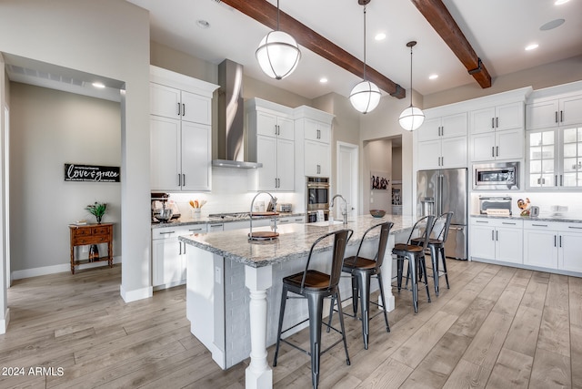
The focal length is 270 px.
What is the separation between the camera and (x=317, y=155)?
581cm

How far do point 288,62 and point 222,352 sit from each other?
7.95 feet

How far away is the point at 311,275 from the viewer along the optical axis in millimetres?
2148

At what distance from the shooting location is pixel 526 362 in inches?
83.5

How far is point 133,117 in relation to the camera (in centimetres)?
334

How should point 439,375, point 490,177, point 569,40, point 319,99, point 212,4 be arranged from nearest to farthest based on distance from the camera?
1. point 439,375
2. point 212,4
3. point 569,40
4. point 490,177
5. point 319,99

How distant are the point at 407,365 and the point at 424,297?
1534 mm

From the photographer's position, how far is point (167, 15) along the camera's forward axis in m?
3.49

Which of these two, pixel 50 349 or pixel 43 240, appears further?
pixel 43 240

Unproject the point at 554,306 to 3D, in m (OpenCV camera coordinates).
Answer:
(3.02, 1.28, 3.14)

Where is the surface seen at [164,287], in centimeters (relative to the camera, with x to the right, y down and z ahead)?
(-172, 126, 371)

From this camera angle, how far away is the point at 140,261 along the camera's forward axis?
3.38 metres

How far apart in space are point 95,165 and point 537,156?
7806 millimetres

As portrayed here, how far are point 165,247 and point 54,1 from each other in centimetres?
291

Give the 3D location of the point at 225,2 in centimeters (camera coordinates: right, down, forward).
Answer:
(-70, -205, 292)

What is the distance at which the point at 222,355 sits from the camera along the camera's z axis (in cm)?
203

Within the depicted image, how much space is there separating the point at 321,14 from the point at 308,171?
2819 mm

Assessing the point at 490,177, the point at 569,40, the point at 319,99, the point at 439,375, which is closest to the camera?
the point at 439,375

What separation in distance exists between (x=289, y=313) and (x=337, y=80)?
468cm

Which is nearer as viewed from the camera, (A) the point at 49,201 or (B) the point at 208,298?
(B) the point at 208,298

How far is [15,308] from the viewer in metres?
3.07

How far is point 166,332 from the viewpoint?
2562mm

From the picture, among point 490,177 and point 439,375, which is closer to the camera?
point 439,375
